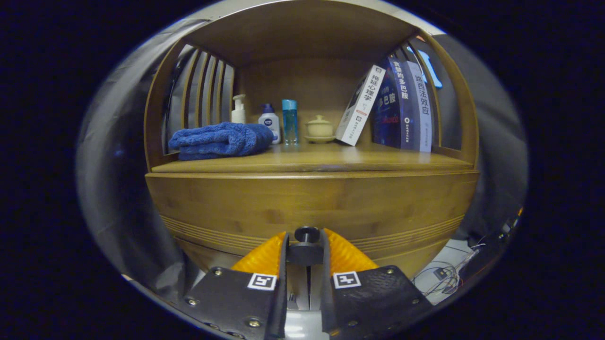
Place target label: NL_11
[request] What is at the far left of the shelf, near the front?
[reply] A folded blue towel
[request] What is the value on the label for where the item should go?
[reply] NL_11
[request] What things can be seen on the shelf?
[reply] A folded blue towel, some bottles, a small lidded pot and several books or boxes are on the shelf.
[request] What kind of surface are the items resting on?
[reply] They are resting on a wooden shelf.
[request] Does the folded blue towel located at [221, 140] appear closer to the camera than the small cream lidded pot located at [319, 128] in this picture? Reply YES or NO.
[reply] YES.
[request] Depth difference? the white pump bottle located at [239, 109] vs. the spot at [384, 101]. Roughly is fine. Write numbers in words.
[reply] Three inches.
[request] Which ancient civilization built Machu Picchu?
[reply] The Inca
